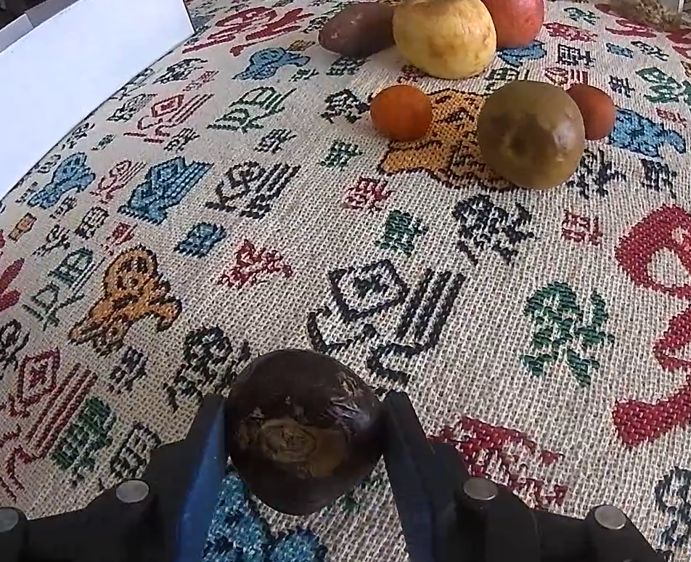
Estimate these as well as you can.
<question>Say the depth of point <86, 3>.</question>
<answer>It's about 27.4 cm away.</answer>
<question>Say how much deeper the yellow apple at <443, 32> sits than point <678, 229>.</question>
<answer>My estimate is 6.2 cm.</answer>
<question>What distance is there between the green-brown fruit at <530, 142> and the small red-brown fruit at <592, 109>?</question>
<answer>Close to 6.6 cm.</answer>
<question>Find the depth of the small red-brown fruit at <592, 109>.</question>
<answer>Somewhere near 18.7 cm.</answer>
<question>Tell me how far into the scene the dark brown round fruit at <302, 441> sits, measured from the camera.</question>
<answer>About 10.0 cm from the camera.</answer>
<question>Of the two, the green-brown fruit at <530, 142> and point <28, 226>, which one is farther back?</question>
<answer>Point <28, 226> is the more distant one.</answer>
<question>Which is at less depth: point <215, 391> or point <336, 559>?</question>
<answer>The closer one is point <336, 559>.</answer>
